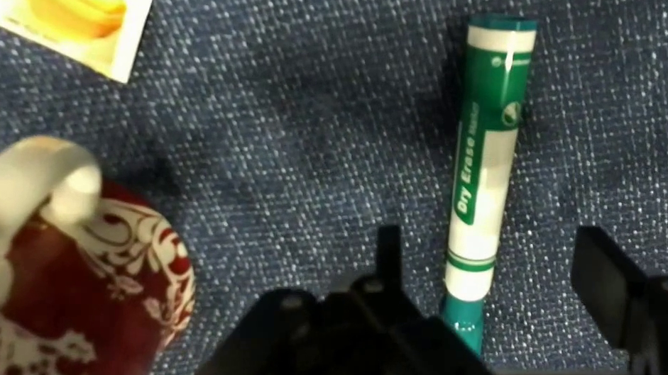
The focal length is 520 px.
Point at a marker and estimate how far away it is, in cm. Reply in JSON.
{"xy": [490, 168], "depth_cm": 16.4}
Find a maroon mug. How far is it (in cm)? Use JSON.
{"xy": [40, 317], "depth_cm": 12.2}
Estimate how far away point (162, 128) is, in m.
0.170
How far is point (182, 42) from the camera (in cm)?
15.9
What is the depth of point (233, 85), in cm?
16.5
